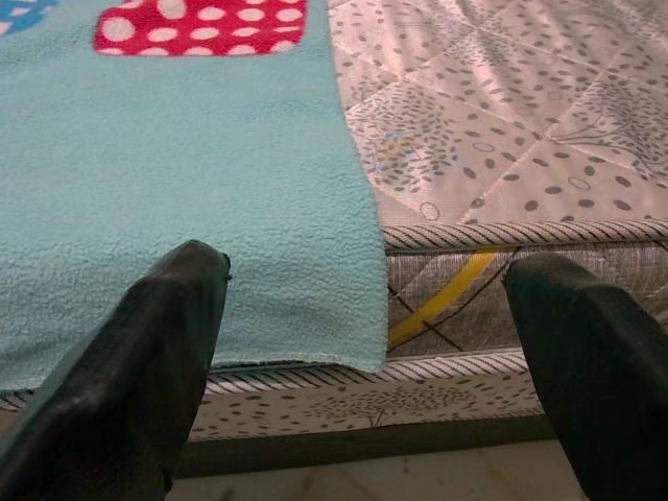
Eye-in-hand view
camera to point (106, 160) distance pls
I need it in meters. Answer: 0.198 m
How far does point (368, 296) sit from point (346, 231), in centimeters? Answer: 3.0 cm
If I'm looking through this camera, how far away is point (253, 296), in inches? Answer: 7.0 in
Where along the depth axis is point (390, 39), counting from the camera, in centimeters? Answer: 29.8 cm
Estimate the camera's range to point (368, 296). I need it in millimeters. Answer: 181 mm
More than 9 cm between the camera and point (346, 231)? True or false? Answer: true
